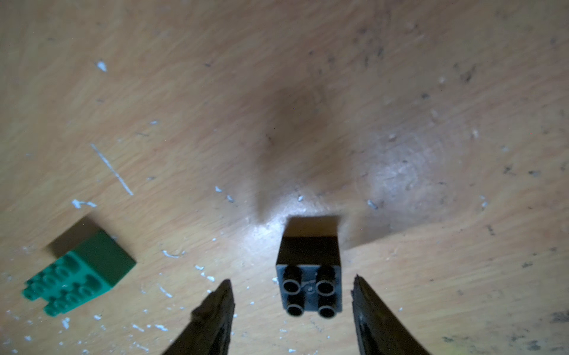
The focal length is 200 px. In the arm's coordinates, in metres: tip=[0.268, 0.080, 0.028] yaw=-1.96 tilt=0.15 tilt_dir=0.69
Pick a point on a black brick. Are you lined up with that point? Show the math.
Black brick: at (309, 288)
Going straight down, the gripper lands at: (289, 289)
Error right in the image ~ 0.009 m
Error up in the image ~ -0.001 m
Image right, in the arm's axes = (cos(yaw), sin(yaw)) = (cos(-1.96), sin(-1.96)) = (-0.379, -0.925)
Image up, in the arm's axes = (-sin(yaw), cos(yaw)) = (0.925, -0.379)
Move = error right * image right + error up * image up = 0.009 * (-0.379, -0.925) + (-0.001) * (0.925, -0.379) = (-0.004, -0.008) m
New position = tip + move = (0.268, 0.080) + (-0.004, -0.008) = (0.264, 0.072) m
Length of the move = sqrt((-0.004)**2 + (-0.008)**2) = 0.009 m
Lined up (within 0.02 m)? 0.009 < 0.02, so yes
